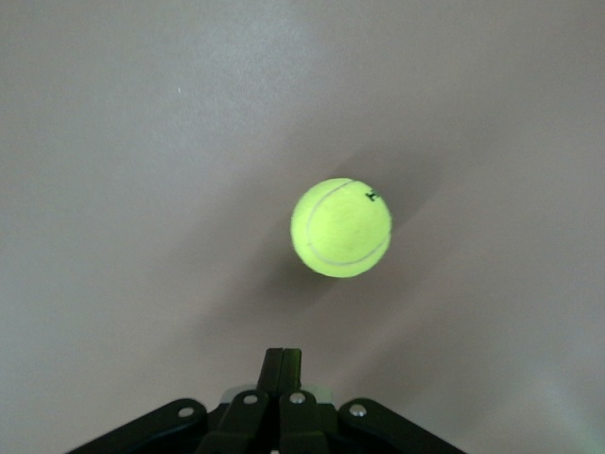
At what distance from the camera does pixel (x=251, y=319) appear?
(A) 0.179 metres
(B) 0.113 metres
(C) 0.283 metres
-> (C) 0.283 metres
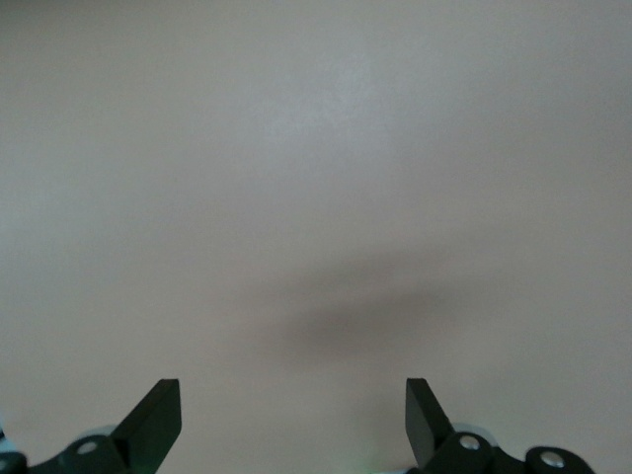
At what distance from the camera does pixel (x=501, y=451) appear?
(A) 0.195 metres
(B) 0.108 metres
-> (B) 0.108 metres
